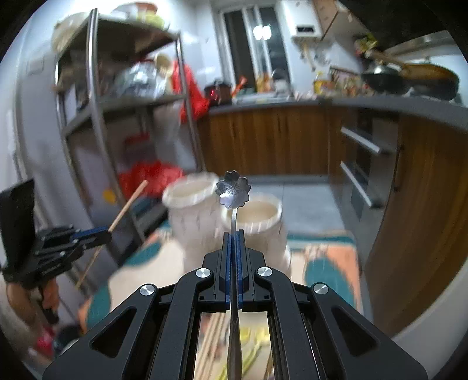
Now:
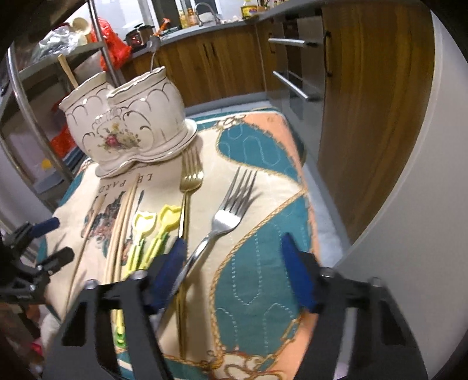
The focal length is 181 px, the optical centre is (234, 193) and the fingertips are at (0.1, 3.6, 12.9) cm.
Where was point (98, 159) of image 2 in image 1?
[190, 253]
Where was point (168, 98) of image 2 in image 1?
[280, 240]
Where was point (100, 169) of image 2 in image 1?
[187, 261]
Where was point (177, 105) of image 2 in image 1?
[285, 244]
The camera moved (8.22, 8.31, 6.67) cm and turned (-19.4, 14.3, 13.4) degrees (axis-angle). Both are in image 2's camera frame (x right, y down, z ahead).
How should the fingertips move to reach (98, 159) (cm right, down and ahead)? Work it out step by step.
Same point in image 1: (190, 253)
Lens distortion: too large to triangulate
Depth by eye ≈ 19.9 cm
Right of the camera ≈ -19.3 cm
Down from the camera ≈ -4.9 cm
From the fingertips = (right, down, depth) - fingertips = (-19.3, -4.9, 19.9) - (0.1, 3.6, 12.9) = (-19.4, -8.5, 7.0) cm
Is that point where the fingertips would close? no
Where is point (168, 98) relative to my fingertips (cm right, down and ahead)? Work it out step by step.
Same point in image 1: (280, 240)
Lens distortion: too large to triangulate
Depth by eye ≈ 17.6 cm
Right of the camera ≈ -7.5 cm
Down from the camera ≈ -10.9 cm
From the fingertips = (right, down, depth) - fingertips = (-7.5, -10.9, 17.6) - (0.1, 3.6, 12.9) = (-7.6, -14.5, 4.7) cm
Is that point where the fingertips would close? no
